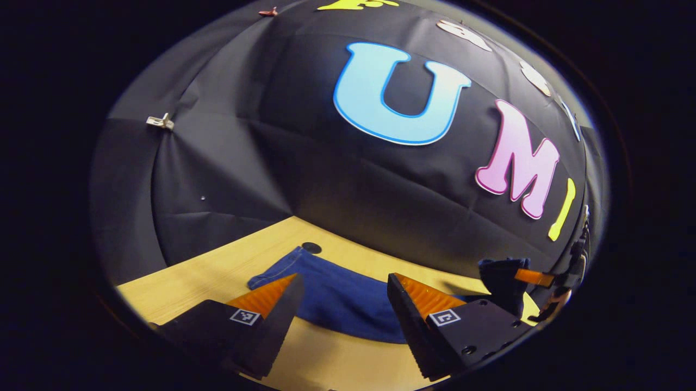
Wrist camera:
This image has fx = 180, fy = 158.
Could you work out the distance between the jeans at [337, 296] and the wooden table at [228, 266]? Measure in cm. -> 22.7
i need the depth for the spot at pixel [201, 157]
Measure in cm. -> 39.2
What's the depth of the spot at pixel [255, 82] in this frame? Measure in cm. -> 38.4
So how far away from us is the jeans at [337, 296] in this picture? Measure in cm. -> 27.2
